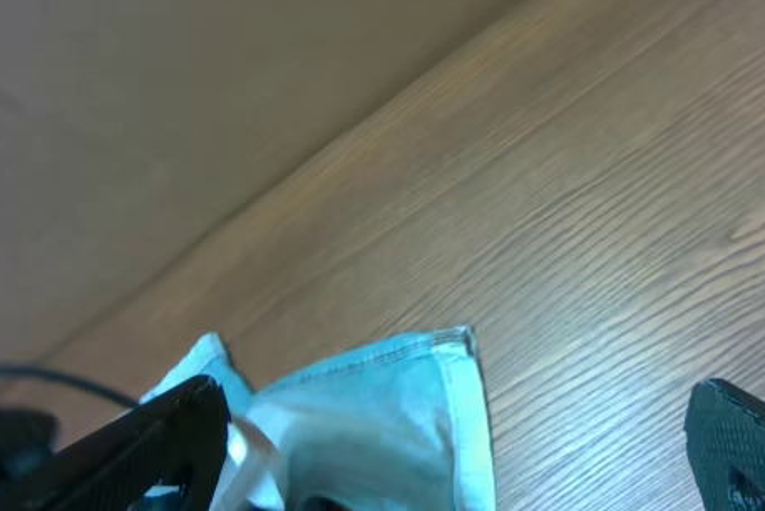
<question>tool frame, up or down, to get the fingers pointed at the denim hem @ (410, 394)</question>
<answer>It's down in the gripper's frame.</answer>
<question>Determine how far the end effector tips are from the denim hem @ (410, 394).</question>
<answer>Around 0.419m, I'd say.</answer>
